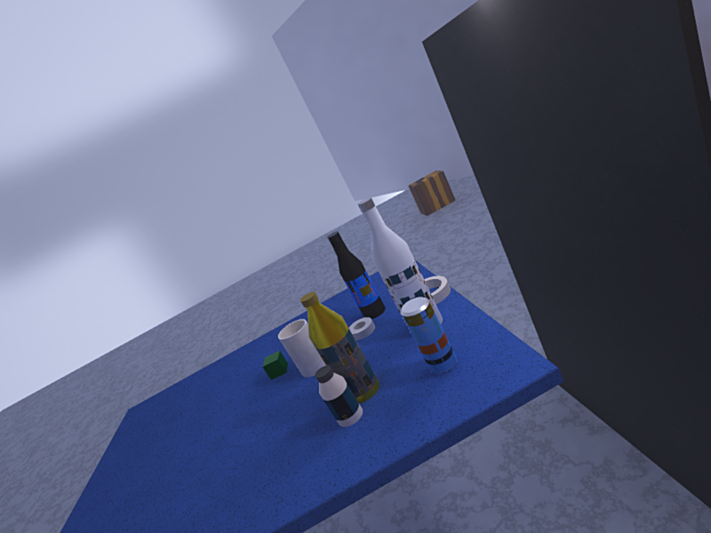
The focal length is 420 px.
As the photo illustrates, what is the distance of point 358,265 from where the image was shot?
1015 mm

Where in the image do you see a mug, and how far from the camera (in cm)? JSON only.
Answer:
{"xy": [301, 347], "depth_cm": 92.2}

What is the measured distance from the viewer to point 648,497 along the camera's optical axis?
1113 mm

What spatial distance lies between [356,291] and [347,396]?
1.122 ft

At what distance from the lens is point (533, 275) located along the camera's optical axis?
1.288 metres

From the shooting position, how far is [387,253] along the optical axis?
32.30 inches

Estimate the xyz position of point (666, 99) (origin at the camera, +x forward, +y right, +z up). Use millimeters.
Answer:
(589, 431, 233)

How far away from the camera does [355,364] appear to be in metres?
0.757

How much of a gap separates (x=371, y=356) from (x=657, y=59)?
68.6 centimetres

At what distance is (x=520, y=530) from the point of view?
119.0cm

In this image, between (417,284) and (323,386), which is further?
(417,284)

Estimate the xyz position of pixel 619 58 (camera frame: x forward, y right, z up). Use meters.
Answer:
(0.625, 0.388, 0.307)

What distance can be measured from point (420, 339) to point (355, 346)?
0.396ft

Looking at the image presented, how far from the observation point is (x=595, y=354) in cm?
117.7

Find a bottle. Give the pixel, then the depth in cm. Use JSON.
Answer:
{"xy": [356, 279], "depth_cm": 101.5}

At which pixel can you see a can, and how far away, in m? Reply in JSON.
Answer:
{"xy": [428, 335], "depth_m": 0.713}

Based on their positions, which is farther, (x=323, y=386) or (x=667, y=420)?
(x=667, y=420)

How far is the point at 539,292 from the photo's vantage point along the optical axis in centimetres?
130.8

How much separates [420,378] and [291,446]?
26.3 centimetres

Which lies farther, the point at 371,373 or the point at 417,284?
the point at 417,284
